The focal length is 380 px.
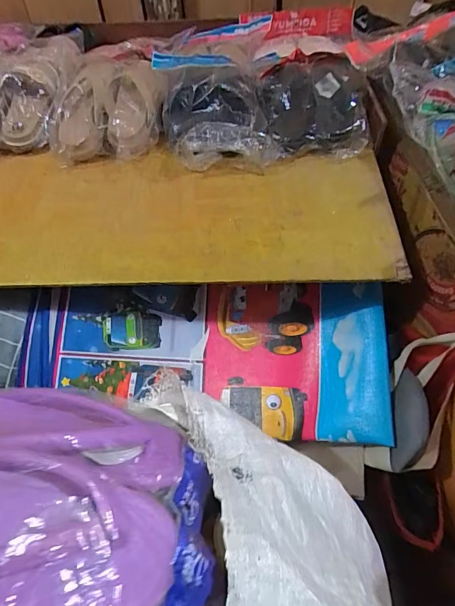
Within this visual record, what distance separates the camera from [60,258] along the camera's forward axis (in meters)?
0.593

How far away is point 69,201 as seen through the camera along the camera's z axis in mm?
666

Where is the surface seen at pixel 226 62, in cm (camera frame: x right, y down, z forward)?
(-0.2, -48.9, 77.5)

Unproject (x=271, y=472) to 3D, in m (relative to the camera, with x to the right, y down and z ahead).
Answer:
(0.051, 0.198, 0.447)

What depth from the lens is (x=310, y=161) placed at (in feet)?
2.337

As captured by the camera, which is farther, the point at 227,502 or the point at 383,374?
the point at 383,374

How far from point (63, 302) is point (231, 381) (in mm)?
324

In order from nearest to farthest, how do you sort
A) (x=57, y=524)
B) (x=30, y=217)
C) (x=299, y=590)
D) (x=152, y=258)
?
(x=57, y=524) → (x=299, y=590) → (x=152, y=258) → (x=30, y=217)

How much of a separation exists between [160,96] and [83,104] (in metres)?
0.151

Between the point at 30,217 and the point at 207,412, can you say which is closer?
the point at 207,412

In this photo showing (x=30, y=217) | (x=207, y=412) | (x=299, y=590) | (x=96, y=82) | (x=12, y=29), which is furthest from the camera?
(x=12, y=29)

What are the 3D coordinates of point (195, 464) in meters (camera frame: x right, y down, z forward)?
(-0.033, 0.168, 0.398)

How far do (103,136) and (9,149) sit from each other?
18.6cm

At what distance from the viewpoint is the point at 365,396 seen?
0.623 meters

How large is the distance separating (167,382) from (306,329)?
0.292 m

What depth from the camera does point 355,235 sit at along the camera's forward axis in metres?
0.626

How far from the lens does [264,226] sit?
0.632 meters

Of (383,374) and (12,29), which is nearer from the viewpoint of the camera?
(383,374)

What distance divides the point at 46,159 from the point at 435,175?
687mm

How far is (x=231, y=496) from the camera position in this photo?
0.378m

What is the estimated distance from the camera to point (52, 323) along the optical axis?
648 millimetres

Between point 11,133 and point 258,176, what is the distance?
46.5 cm

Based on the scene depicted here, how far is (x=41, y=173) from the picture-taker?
0.708 metres
